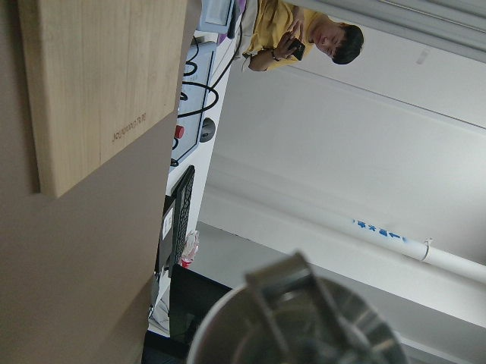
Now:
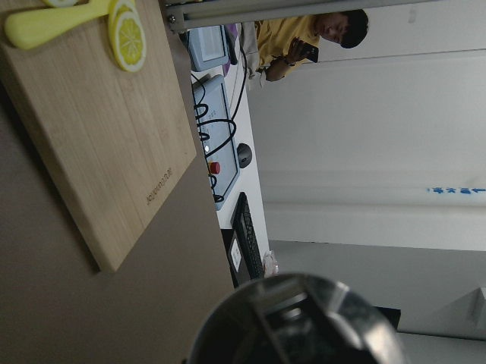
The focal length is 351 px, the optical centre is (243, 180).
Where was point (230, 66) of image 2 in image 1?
[225, 38]
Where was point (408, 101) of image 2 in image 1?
[365, 137]
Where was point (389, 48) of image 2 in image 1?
[367, 82]
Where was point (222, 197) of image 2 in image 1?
[176, 163]
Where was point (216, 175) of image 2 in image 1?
[178, 139]
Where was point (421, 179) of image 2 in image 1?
[350, 210]
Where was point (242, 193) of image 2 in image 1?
[192, 166]
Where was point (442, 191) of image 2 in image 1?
[364, 226]
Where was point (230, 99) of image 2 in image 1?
[214, 70]
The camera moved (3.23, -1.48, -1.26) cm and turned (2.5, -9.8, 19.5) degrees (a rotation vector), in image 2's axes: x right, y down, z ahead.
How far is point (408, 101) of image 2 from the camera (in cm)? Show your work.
Match in image 1: (365, 137)
Lens distortion: small
Corrected for the turn = (365, 137) rotated by (-2.5, 9.8, -19.5) degrees = (414, 98)
Shift in x = 414 - 408 = 6 px, too small to triangulate
Estimated depth ~ 224.5 cm
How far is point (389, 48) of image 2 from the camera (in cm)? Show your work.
Match in image 1: (367, 82)
Lens distortion: small
Corrected for the turn = (367, 82) rotated by (-2.5, 9.8, -19.5) degrees = (395, 44)
Shift in x = 395 - 389 = 6 px, too small to triangulate
Estimated depth ~ 217.3 cm
